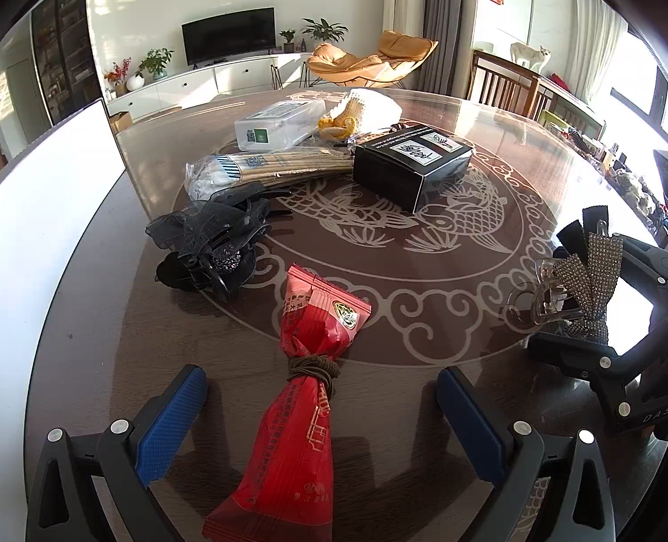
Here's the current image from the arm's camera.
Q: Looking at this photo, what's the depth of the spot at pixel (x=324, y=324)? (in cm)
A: The range from the camera to the spot at pixel (x=324, y=324) is 9.9 cm.
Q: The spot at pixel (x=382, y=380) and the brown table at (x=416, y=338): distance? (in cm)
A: The spot at pixel (x=382, y=380) and the brown table at (x=416, y=338) are 2.8 cm apart.
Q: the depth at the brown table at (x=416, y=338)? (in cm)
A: Looking through the camera, the brown table at (x=416, y=338) is about 12.5 cm away.
